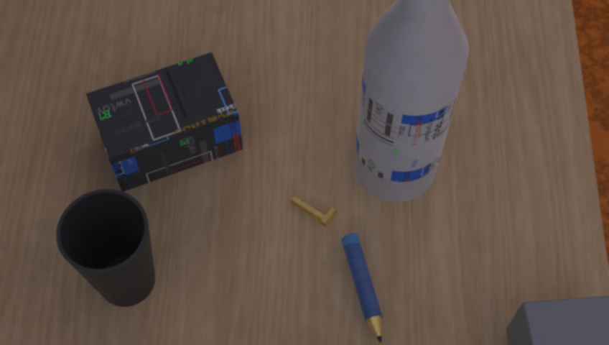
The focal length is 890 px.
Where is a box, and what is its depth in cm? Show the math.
Position in the image: (166, 121)
Endpoints: (103, 143), (231, 97)
Span in pixels = √((231 - 103)² + (143 - 97)²) = 136 px
Physical span ≈ 11.6 cm
Distance from the camera = focal length · physical span / span in pixels = 890 · 11.6 / 136 = 75.9 cm
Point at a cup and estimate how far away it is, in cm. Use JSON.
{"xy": [108, 243], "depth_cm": 75.3}
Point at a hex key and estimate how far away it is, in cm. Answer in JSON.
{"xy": [314, 211], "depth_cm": 79.3}
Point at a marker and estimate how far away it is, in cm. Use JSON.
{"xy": [363, 283], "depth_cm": 75.4}
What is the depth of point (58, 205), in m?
0.80
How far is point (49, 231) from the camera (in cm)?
79.2
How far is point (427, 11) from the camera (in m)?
0.60
